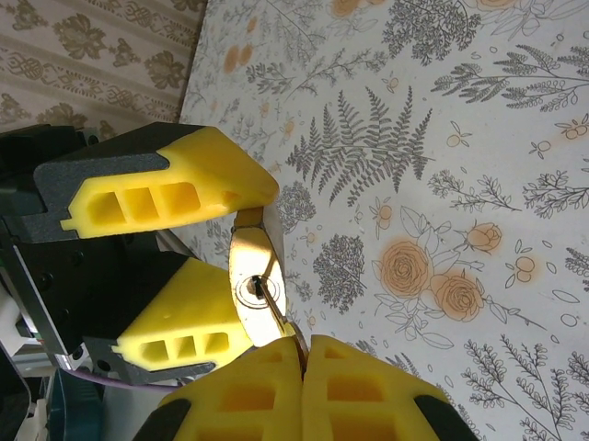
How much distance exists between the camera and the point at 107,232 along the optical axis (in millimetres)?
114

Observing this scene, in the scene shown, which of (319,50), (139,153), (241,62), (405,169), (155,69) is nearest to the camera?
(139,153)

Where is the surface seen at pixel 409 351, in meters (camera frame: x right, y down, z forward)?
(0.074, 0.087, 0.236)

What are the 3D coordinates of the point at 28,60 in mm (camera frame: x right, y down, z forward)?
(-410, -244, 542)

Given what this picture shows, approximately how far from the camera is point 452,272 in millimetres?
221

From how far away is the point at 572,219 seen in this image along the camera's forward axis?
17.7cm

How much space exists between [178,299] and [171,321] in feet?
0.04

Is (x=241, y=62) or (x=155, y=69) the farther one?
(x=155, y=69)

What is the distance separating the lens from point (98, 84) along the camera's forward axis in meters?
0.60

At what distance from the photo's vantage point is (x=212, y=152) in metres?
0.12

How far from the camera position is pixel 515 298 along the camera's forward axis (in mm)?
192

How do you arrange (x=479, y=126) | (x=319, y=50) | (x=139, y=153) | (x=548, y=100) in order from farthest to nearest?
(x=319, y=50)
(x=479, y=126)
(x=548, y=100)
(x=139, y=153)

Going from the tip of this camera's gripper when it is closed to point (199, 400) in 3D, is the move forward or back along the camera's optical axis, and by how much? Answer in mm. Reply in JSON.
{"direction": "back", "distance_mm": 30}

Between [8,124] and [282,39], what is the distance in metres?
0.46

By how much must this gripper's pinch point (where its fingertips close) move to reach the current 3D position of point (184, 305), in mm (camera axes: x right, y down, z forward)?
(-47, -1, 53)

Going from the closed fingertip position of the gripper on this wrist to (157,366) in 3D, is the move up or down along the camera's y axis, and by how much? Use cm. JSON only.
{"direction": "down", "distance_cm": 2.2}

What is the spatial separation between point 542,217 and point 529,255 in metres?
0.02

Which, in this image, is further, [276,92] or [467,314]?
[276,92]

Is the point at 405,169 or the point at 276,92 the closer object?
the point at 405,169

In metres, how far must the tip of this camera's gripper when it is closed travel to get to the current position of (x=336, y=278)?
0.20

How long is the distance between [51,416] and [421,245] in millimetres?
977

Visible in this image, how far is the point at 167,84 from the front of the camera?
26.22 inches

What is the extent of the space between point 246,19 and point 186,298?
440mm

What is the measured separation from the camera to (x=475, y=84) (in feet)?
0.73

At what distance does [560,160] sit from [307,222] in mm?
196

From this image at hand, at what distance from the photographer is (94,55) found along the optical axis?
0.59 m

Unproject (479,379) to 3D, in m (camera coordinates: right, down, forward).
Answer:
(0.103, 0.090, 0.200)
